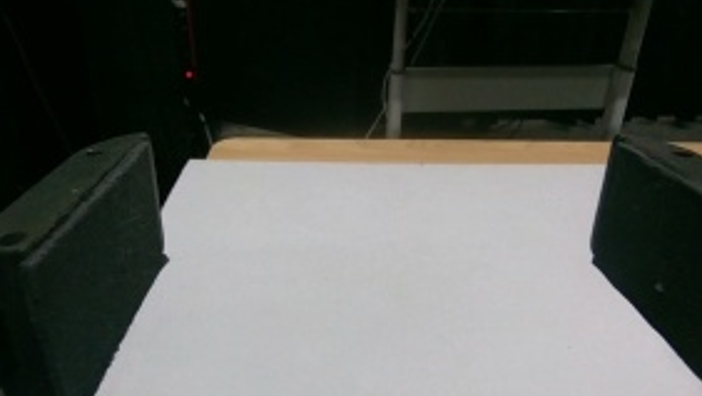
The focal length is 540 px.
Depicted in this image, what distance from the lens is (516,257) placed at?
35.8 centimetres

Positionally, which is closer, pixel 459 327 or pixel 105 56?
pixel 459 327

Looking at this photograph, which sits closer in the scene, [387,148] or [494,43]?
[387,148]

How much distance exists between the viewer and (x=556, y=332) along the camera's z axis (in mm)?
297

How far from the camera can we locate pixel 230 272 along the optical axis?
0.338 m

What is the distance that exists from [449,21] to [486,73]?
515 millimetres

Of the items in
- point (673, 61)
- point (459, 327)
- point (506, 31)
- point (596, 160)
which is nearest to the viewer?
point (459, 327)

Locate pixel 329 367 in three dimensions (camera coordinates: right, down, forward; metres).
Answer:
(-0.011, 0.084, 0.271)

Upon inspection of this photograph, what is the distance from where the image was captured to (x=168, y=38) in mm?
1413

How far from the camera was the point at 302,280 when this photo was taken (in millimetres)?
333

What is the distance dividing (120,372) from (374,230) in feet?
0.621

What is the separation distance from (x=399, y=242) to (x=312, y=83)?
5.748 ft

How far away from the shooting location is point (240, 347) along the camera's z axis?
28.1 centimetres

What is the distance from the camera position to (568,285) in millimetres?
334

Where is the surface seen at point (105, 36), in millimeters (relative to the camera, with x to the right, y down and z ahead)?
(-601, -397, 1298)

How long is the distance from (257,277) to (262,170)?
0.503ft

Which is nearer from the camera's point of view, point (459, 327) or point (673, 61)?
point (459, 327)

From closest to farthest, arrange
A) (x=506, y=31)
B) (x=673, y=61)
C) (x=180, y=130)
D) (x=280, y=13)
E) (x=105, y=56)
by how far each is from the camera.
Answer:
(x=105, y=56)
(x=180, y=130)
(x=280, y=13)
(x=506, y=31)
(x=673, y=61)

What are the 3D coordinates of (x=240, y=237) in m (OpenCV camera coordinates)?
(-0.077, 0.027, 0.373)

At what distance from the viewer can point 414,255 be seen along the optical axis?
14.16 inches

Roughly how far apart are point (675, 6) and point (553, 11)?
2.116ft

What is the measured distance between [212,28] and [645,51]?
77.34 inches

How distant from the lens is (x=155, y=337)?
0.285m
